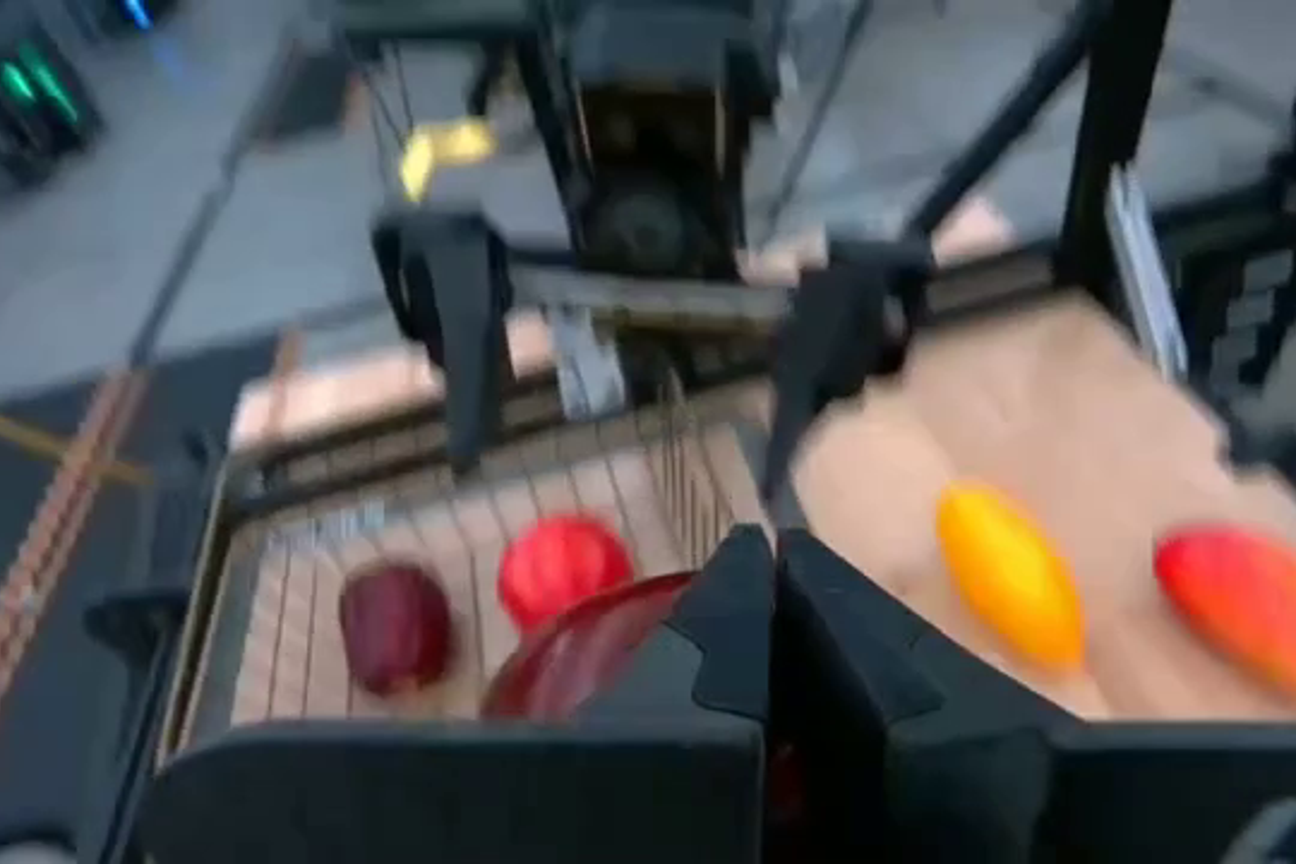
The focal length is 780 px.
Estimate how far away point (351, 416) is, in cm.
65.2
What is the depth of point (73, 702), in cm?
152.4
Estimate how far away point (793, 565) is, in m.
0.094
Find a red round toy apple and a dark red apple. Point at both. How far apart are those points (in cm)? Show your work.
Red round toy apple: at (565, 562), depth ≈ 43.1 cm
Dark red apple: at (394, 608), depth ≈ 45.3 cm
Difference across the image ≈ 10.8 cm
Depth difference = 45.3 − 43.1 = 2.2 cm
Distance = √(difference across the image² + depth difference²) = √(10.8² + 2.2²) = 11.0 cm
